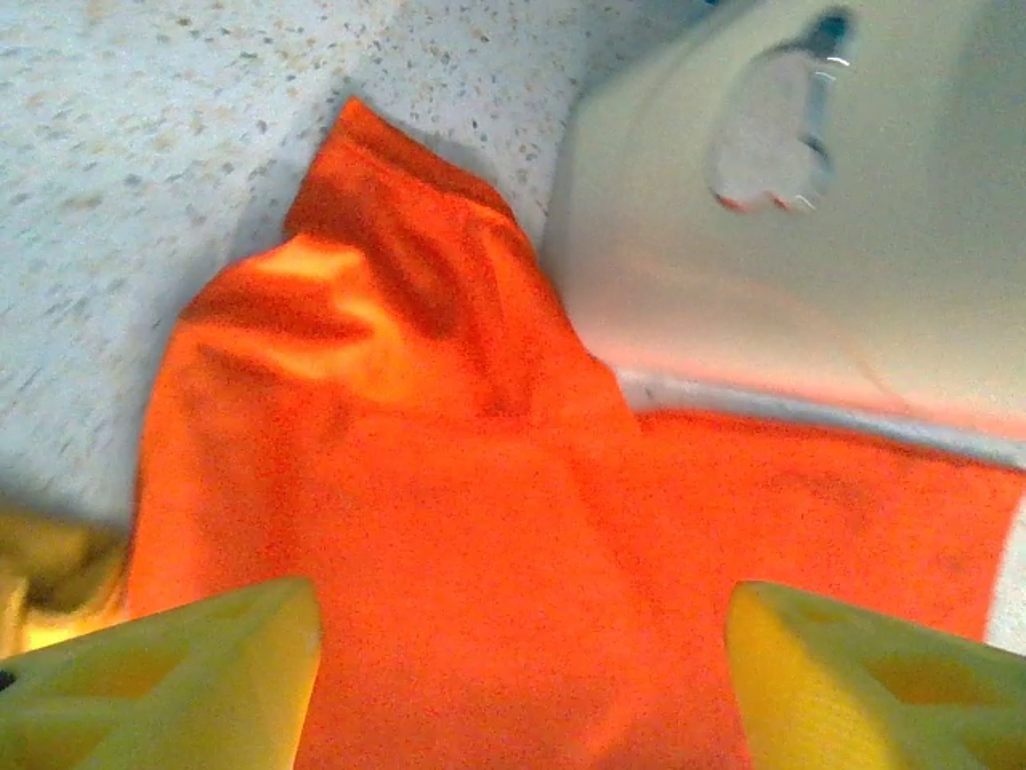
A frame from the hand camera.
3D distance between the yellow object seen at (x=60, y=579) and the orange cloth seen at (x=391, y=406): 4.4 in.
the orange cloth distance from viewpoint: 9.0 in.
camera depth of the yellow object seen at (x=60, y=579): 7.2 in.
